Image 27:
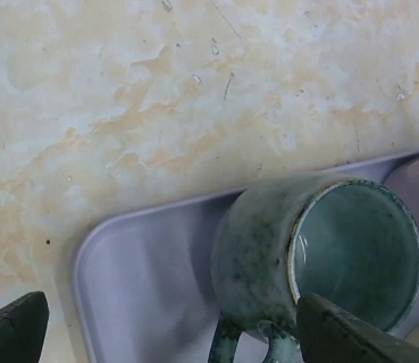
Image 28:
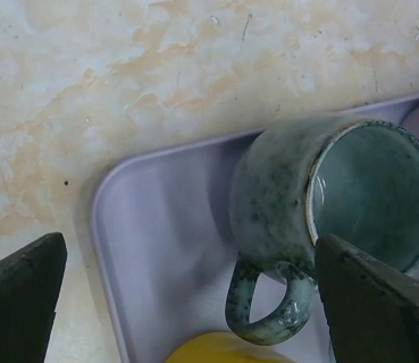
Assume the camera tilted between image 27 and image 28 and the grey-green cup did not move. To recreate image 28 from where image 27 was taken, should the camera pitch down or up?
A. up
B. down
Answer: B
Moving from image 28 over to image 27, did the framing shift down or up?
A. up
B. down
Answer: A
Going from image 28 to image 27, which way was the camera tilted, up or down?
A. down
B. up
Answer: B
